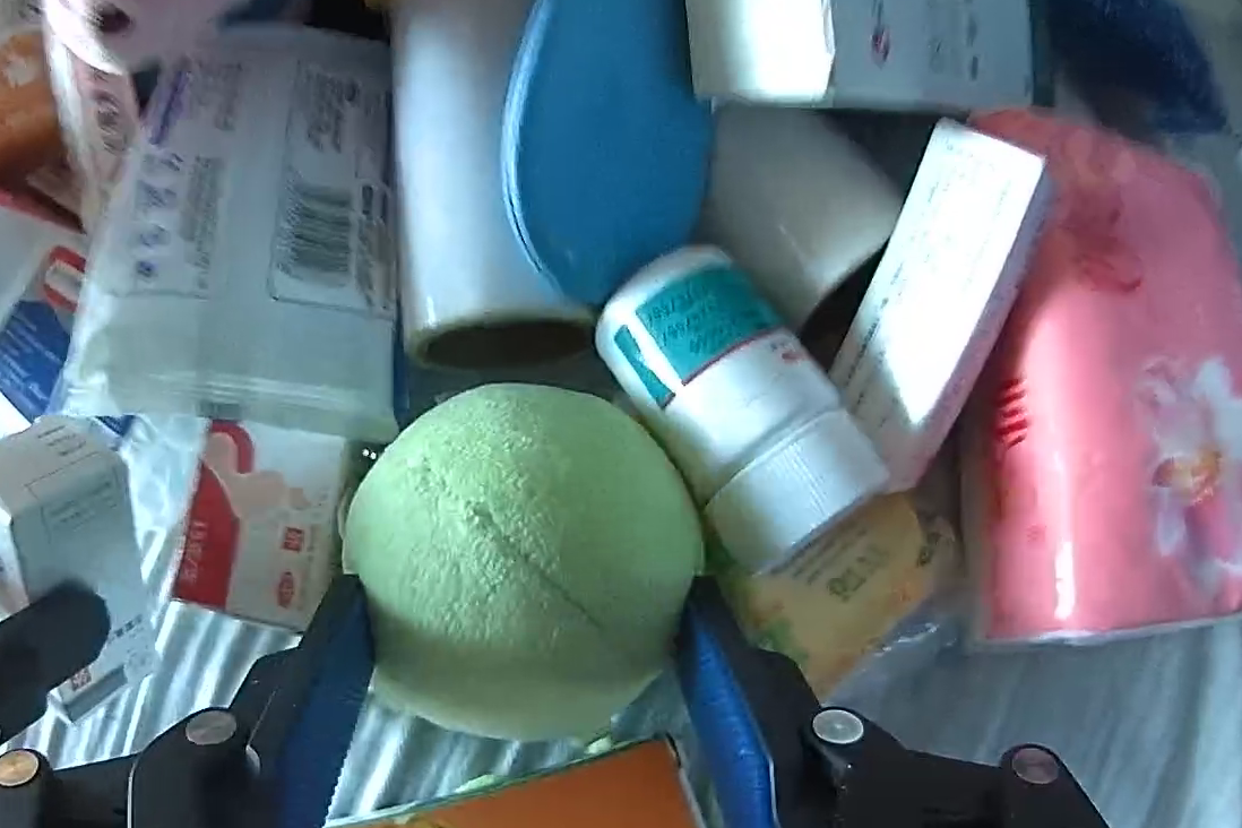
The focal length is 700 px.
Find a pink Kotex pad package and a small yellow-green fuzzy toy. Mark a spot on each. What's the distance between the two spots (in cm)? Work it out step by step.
Pink Kotex pad package: pixel (1126, 436), depth ≈ 9.5 cm
Small yellow-green fuzzy toy: pixel (523, 543), depth ≈ 10.5 cm
Offset in the image plane ≈ 11.4 cm
Depth offset = 10.5 - 9.5 = 1.0 cm
Straight-line distance = √(offset in the image plane² + depth offset²) = √(11.4² + 1.0²) = 11.4 cm
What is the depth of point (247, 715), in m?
0.079
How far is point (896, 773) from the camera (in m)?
0.065
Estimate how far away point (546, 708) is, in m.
0.107
